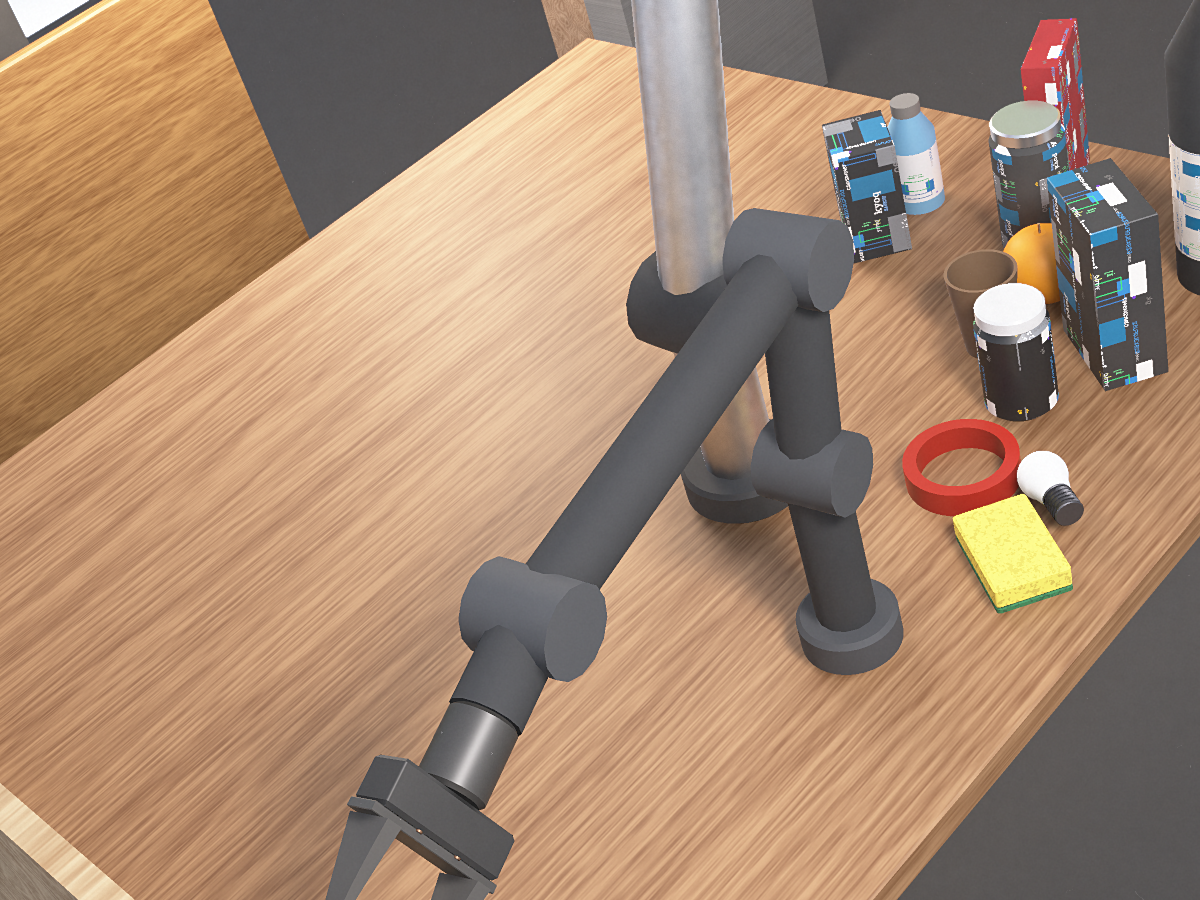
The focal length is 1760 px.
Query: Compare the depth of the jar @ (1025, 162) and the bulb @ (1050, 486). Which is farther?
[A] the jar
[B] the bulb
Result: [A] the jar
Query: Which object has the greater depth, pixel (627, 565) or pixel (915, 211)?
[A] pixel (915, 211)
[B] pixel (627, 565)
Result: [A] pixel (915, 211)
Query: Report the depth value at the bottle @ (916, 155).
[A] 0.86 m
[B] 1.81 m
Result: [B] 1.81 m
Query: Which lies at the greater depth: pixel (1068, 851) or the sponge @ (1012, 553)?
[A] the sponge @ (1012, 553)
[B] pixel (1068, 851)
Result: [B] pixel (1068, 851)
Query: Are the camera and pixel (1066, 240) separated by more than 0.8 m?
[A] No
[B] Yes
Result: [B] Yes
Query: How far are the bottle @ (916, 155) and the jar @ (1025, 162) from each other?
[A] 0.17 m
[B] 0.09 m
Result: [A] 0.17 m
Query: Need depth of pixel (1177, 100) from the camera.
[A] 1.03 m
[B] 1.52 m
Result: [B] 1.52 m
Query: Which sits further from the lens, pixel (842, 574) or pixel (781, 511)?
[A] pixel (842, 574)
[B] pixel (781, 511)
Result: [B] pixel (781, 511)
